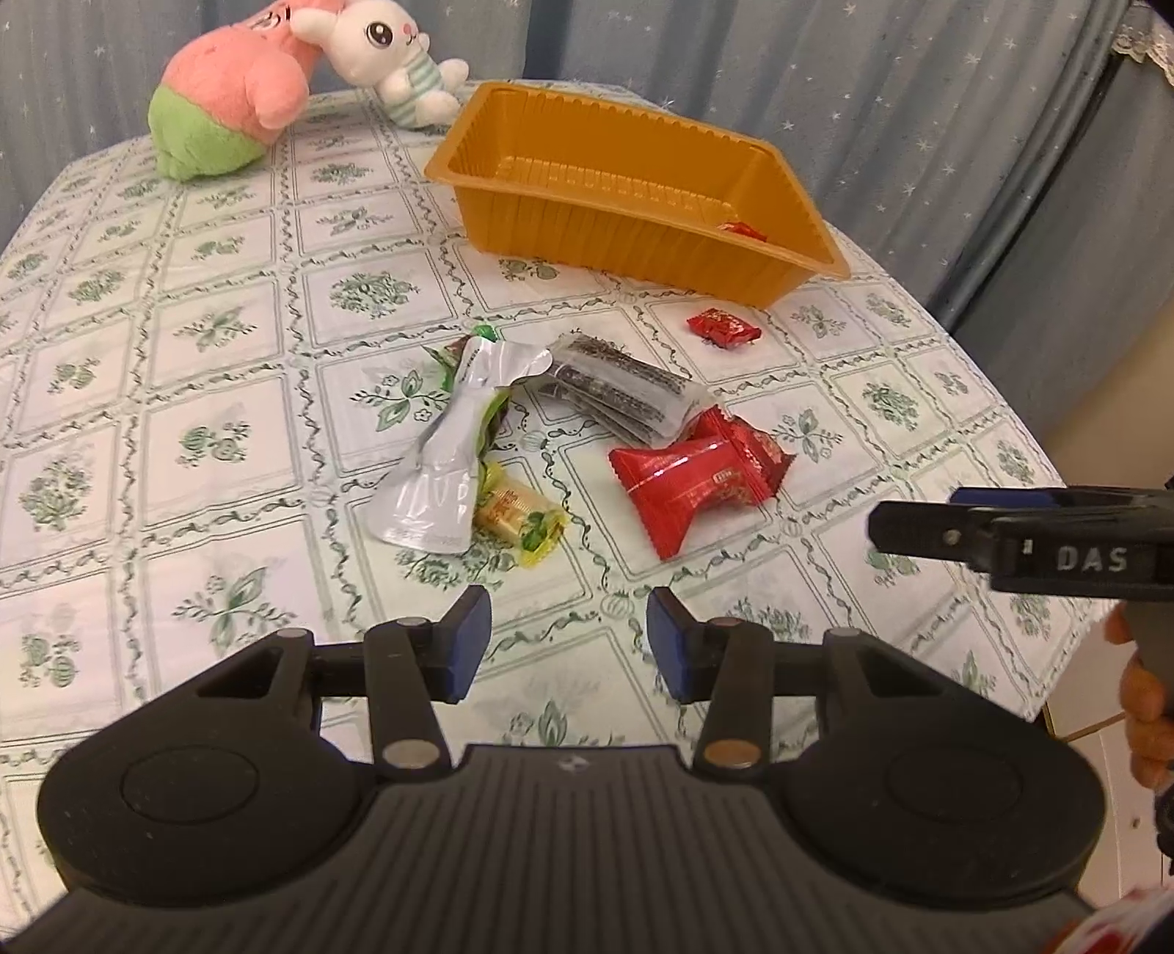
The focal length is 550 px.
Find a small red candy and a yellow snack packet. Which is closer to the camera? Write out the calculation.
Small red candy: pixel (715, 326), depth: about 32.4 cm
Yellow snack packet: pixel (511, 511), depth: about 22.3 cm
Comparison: 22.3 < 32.4
Closer to the camera: yellow snack packet
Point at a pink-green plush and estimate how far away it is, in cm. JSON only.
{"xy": [234, 87], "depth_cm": 29.2}
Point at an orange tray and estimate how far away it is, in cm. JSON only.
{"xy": [540, 157], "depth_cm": 43.1}
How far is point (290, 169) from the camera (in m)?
0.380
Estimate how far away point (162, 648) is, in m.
0.165
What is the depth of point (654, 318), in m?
0.335
